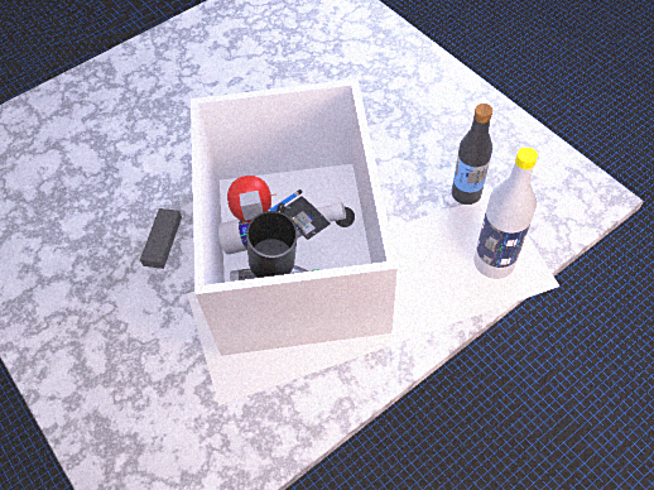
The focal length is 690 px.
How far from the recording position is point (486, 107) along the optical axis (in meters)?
1.18

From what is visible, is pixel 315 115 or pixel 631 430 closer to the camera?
pixel 315 115

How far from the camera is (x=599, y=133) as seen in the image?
2236 mm

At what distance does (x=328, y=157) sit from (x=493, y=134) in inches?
13.85

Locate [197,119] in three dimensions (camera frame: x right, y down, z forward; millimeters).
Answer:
(-225, -218, 1206)

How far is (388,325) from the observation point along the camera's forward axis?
1.18 metres

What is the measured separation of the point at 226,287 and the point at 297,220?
0.831 ft

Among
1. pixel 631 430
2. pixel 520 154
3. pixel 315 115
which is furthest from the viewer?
pixel 631 430

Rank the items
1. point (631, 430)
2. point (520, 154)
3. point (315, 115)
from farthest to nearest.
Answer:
1. point (631, 430)
2. point (315, 115)
3. point (520, 154)

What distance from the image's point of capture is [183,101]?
1.54 meters

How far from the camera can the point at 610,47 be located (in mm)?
2449

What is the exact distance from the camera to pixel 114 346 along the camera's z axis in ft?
4.00

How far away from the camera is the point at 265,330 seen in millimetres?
1140

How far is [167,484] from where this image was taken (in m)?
1.08

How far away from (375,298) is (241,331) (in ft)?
0.74

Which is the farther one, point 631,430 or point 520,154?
point 631,430

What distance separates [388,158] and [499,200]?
37.0cm

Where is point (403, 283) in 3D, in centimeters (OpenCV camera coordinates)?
(13.9, 7.0, 126.3)

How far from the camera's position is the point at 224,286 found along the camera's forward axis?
40.19 inches

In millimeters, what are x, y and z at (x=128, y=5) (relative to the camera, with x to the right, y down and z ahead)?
(-767, -923, 2683)

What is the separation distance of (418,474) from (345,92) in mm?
949

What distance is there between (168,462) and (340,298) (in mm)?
381
